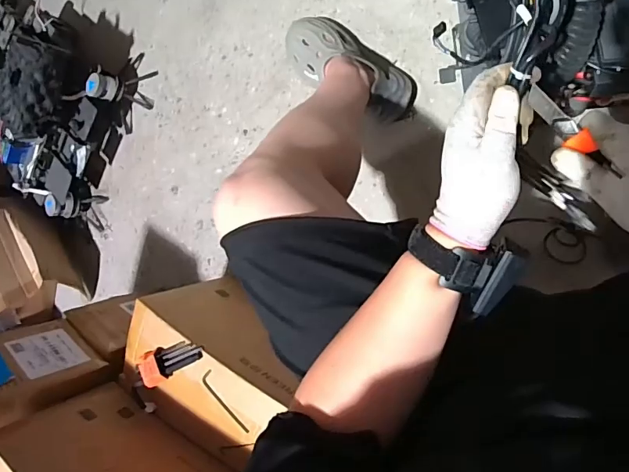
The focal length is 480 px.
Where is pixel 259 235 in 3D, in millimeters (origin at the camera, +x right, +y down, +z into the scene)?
(-55, 0, 474)

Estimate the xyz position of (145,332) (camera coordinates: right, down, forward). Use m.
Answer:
(-0.297, 0.160, 0.773)

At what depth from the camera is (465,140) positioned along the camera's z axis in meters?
0.35

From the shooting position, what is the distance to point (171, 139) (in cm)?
106.3

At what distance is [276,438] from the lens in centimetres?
36.4

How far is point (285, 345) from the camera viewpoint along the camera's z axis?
0.48m

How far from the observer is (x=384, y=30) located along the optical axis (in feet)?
2.95

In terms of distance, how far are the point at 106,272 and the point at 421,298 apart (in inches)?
43.57

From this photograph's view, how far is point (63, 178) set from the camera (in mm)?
1128

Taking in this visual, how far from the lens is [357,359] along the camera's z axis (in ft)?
1.25

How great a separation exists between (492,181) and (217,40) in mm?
902

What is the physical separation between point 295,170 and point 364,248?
0.435ft

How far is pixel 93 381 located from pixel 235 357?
30.2cm

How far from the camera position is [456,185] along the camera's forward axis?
0.36 metres

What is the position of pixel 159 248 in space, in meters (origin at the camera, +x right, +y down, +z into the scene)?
(-0.392, 0.034, 1.155)

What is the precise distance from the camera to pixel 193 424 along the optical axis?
2.449 feet
